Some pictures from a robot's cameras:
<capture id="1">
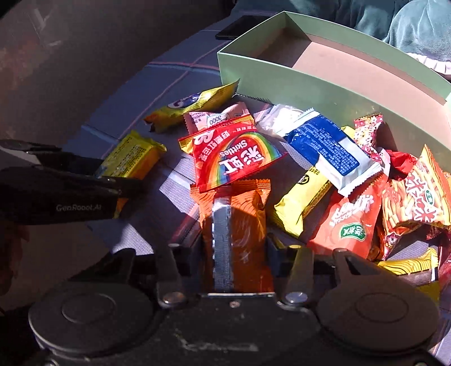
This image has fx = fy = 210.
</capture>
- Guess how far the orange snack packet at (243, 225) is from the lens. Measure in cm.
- 12.7 centimeters.
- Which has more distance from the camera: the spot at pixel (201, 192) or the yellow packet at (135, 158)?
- The yellow packet at (135, 158).
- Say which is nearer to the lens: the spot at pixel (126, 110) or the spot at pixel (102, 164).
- The spot at pixel (102, 164).
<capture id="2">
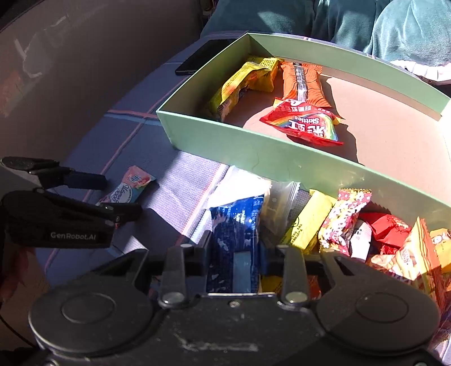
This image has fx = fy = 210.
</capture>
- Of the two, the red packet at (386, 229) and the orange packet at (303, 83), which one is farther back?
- The orange packet.
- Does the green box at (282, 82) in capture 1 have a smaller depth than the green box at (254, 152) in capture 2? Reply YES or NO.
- NO.
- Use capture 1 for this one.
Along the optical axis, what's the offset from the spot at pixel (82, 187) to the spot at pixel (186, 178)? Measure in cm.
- 9.9 centimeters.
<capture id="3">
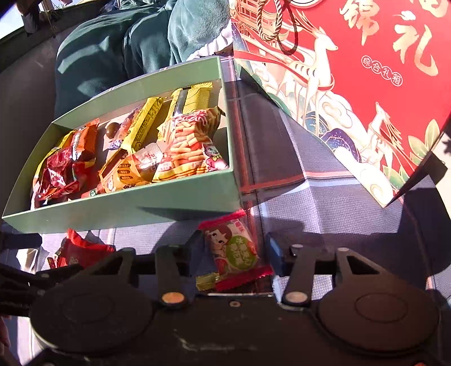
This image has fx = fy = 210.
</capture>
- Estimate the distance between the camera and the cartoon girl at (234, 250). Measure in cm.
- 15.1 centimeters.
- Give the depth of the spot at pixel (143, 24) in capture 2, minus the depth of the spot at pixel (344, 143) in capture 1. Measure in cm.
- 57.8 centimeters.
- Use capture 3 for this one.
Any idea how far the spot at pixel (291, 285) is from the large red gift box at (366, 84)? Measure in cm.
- 16.0 centimeters.
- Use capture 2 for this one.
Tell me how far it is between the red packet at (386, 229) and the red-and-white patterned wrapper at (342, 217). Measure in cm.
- 4.3 centimeters.
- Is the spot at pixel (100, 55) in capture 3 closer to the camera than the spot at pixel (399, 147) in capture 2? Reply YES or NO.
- NO.
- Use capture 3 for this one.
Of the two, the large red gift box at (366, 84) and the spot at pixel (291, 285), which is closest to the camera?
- The spot at pixel (291, 285).
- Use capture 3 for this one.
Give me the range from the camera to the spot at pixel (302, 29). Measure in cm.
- 15.6 centimeters.
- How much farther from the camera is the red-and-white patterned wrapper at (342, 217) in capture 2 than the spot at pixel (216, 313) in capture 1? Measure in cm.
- 9.0 centimeters.
